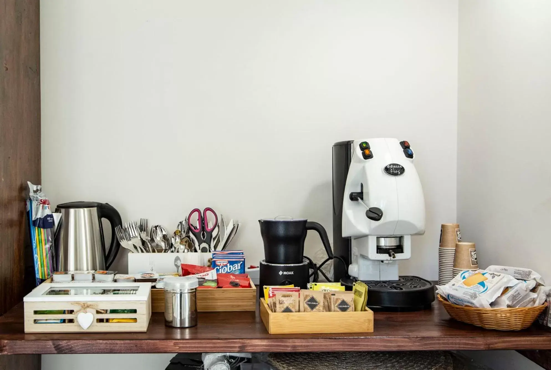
the plastic wrapper near 41,232 span (m):
0.2
physical length of the wrapped cracker packet near 476,288 (m):
0.2
which farther the plastic wrapper near 41,232 or the wicker basket:
plastic wrapper
the wooden tea box near 315,321 maximum length (m):
0.2
